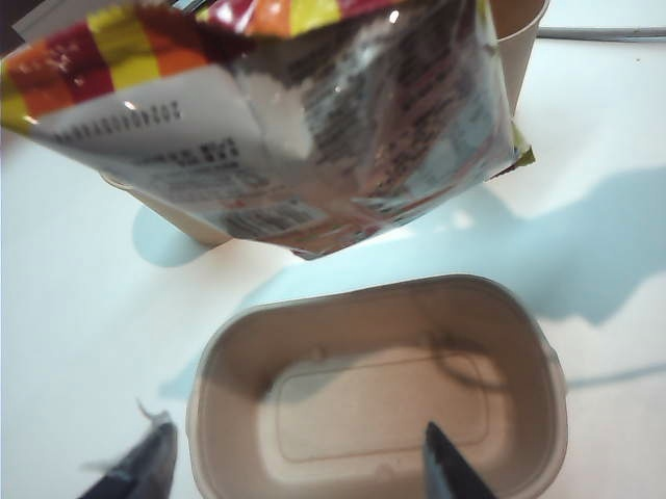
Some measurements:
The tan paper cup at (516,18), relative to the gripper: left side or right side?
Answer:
To reach the tan paper cup at (516,18), the hand has to go right.
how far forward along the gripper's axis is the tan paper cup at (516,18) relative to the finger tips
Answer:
For the fingertips to be even with the tan paper cup at (516,18), the arm must advance 28.2 cm.
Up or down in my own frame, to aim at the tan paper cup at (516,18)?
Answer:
As shown by the wrist cam, the gripper reaches the tan paper cup at (516,18) in aim by moving up.
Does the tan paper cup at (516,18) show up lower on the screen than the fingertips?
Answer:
No.
